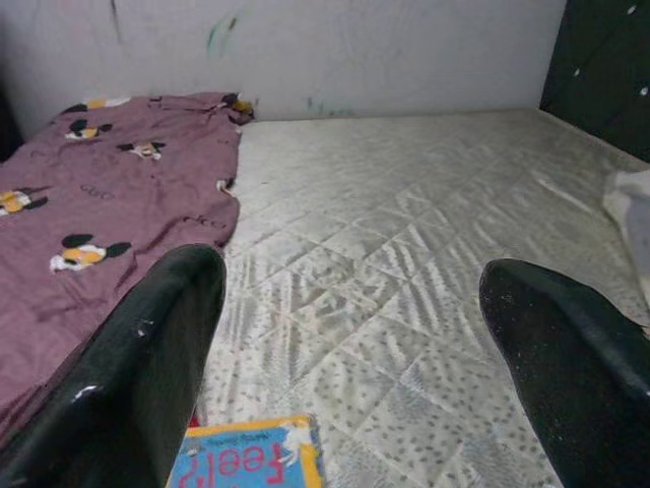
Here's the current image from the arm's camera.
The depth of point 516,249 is thirty inches.
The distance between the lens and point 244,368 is twenty-one inches.
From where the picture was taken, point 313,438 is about eighteen inches away.
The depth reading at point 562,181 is thirty-nine inches.
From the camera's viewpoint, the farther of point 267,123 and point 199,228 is point 267,123.
